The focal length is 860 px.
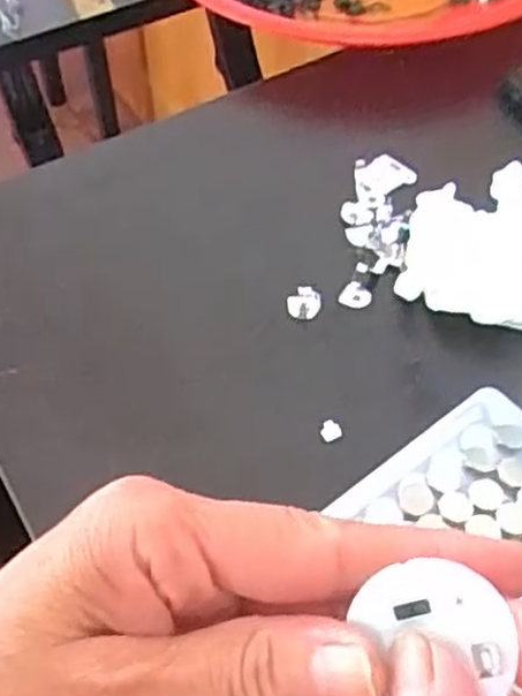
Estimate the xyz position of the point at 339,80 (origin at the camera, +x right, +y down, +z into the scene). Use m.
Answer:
(0.039, -0.132, 0.437)

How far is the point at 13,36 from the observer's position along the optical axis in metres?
0.469

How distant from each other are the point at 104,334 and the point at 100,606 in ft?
0.630

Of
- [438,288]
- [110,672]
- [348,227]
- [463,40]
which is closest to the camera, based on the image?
[110,672]

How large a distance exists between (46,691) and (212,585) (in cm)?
3.9

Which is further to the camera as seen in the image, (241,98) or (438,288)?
(241,98)

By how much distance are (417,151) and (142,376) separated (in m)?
0.172

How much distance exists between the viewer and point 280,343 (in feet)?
1.149

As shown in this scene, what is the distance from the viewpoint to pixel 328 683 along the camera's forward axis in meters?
0.163

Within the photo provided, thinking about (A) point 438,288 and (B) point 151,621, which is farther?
(A) point 438,288

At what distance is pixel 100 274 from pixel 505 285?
0.536 ft

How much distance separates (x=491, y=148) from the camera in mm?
418

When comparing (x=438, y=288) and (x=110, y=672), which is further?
(x=438, y=288)

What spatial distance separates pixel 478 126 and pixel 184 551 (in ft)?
1.019

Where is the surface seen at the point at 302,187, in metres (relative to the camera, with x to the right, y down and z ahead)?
(0.018, -0.072, 0.393)

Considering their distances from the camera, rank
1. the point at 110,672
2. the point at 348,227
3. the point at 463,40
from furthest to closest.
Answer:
the point at 463,40 → the point at 348,227 → the point at 110,672

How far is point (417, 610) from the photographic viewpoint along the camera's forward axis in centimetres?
16.9

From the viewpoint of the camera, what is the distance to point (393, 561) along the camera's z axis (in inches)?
6.74

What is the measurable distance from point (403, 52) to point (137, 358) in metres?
0.214

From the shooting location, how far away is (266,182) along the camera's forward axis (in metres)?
0.399

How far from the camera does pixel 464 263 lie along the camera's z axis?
341 mm

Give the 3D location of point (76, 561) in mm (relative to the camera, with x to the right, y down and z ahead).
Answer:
(-38, 44, 171)

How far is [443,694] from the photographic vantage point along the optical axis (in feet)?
0.488
